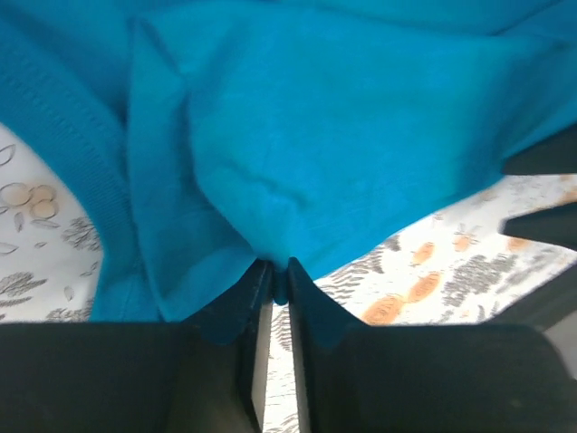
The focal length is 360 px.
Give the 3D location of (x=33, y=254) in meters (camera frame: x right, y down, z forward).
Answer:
(-0.097, 0.015, 0.132)

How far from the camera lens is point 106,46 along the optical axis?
106mm

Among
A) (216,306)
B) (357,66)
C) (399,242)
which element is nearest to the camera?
(216,306)

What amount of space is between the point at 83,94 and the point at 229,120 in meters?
0.047

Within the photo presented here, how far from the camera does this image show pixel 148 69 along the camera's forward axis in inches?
4.39

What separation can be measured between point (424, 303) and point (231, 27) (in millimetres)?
249

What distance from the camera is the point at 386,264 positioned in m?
0.233

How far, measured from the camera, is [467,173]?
0.676 feet

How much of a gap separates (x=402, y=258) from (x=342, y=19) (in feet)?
0.519

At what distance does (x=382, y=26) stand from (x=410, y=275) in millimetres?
172

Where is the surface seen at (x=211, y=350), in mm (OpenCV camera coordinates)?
(-9, 16, 42)

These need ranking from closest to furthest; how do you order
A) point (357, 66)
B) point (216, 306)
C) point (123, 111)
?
point (216, 306) → point (123, 111) → point (357, 66)

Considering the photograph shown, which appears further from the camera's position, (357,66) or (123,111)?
(357,66)

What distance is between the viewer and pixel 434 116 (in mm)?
171

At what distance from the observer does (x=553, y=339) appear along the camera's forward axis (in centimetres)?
50.0

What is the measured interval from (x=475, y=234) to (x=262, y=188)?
18.8 centimetres

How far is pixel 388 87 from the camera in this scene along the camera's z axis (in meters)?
0.149

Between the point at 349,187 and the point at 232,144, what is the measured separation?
6.5cm

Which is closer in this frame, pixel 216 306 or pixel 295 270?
pixel 216 306

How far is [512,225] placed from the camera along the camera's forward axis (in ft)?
0.603

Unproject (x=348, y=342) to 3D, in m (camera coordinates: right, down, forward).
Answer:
(0.007, 0.014, 0.040)

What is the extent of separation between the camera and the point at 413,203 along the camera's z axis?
0.657 ft

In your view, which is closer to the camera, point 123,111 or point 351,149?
point 123,111
